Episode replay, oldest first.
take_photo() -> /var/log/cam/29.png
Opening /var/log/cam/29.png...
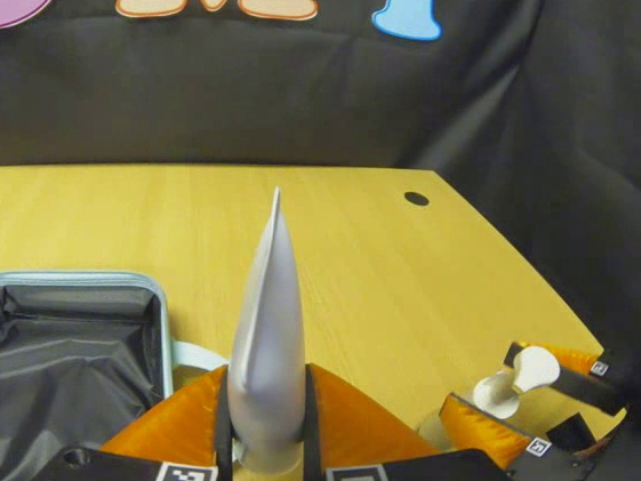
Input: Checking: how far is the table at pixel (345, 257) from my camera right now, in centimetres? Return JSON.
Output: {"value_cm": 53}
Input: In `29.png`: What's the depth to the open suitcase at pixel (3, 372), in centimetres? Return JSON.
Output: {"value_cm": 24}
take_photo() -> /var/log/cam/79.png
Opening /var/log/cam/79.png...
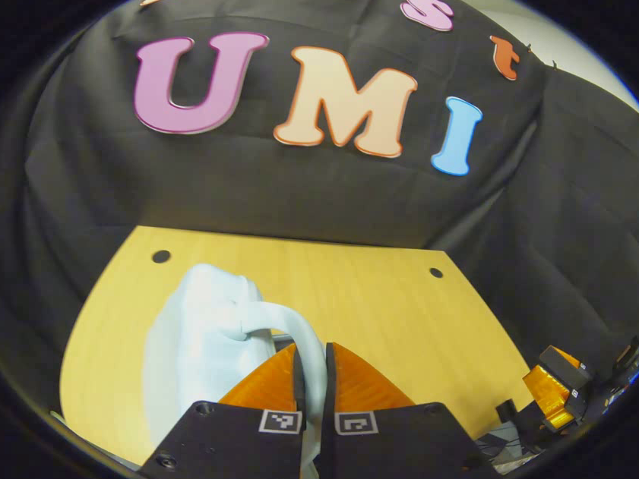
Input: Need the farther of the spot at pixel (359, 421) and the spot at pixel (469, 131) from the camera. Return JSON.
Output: {"value": "spot at pixel (469, 131)"}
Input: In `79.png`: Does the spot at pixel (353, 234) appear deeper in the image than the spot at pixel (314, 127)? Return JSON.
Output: {"value": true}
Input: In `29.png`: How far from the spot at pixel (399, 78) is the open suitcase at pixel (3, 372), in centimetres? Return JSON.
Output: {"value_cm": 85}
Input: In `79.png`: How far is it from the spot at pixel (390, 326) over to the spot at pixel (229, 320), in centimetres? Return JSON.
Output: {"value_cm": 46}
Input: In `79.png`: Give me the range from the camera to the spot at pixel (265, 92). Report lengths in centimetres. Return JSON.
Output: {"value_cm": 44}
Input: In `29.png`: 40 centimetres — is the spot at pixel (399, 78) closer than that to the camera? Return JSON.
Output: {"value": false}
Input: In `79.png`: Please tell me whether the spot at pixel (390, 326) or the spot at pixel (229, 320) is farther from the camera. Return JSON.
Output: {"value": "spot at pixel (390, 326)"}
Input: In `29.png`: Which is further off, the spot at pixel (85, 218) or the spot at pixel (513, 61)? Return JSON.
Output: {"value": "spot at pixel (513, 61)"}
